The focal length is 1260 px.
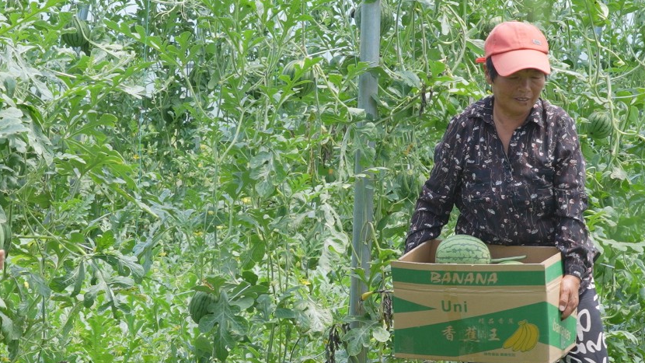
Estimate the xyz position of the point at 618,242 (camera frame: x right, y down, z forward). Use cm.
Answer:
(102, 22, 452)

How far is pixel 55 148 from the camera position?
11.5 ft

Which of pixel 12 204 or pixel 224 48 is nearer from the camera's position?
pixel 12 204

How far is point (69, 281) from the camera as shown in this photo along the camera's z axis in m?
3.55

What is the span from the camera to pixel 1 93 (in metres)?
3.18

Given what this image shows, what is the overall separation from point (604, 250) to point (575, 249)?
117 centimetres

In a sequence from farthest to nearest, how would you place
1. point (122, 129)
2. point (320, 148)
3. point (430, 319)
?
point (122, 129) → point (320, 148) → point (430, 319)

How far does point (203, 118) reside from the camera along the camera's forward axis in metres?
3.96

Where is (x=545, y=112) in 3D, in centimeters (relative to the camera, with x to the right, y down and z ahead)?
(62, -19, 363)

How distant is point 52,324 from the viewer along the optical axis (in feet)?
14.0

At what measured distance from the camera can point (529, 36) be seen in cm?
347

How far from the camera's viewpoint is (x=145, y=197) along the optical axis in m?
4.77

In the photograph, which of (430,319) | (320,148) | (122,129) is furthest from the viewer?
(122,129)

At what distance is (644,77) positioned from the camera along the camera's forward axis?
542 cm

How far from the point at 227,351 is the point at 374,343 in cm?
66

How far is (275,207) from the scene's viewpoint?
13.5ft

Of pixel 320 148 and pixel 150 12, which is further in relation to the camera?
pixel 150 12

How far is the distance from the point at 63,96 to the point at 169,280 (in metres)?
3.11

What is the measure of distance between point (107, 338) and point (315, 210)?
4.31 feet

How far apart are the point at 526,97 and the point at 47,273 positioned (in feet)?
4.79

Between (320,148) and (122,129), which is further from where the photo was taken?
(122,129)

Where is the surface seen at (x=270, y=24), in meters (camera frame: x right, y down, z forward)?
(-0.17, -0.49, 3.98)

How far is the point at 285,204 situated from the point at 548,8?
3.51 meters
